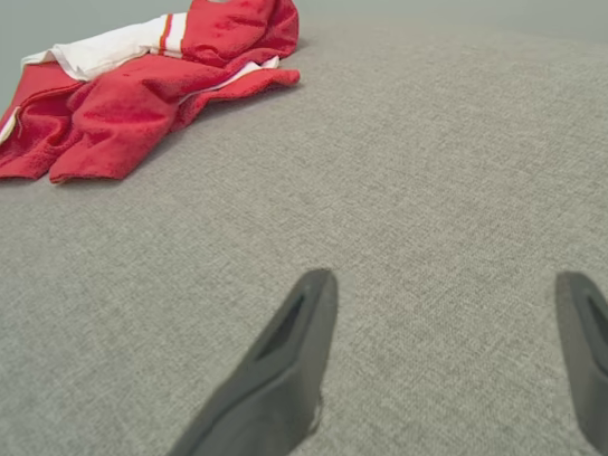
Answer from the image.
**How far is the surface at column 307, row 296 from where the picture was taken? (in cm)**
10.0 centimeters.

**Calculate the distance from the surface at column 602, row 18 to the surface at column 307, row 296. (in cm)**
60.8 centimeters.

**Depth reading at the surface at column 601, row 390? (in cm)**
7.7 centimeters.

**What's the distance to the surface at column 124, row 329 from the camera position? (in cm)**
24.9 centimeters.

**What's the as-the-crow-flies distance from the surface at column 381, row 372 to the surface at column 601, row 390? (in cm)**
10.7 centimeters.

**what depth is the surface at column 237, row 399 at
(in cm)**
8.1 centimeters.

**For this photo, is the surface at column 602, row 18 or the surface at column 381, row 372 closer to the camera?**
The surface at column 381, row 372.

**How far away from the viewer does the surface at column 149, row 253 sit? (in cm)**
29.3 centimeters.

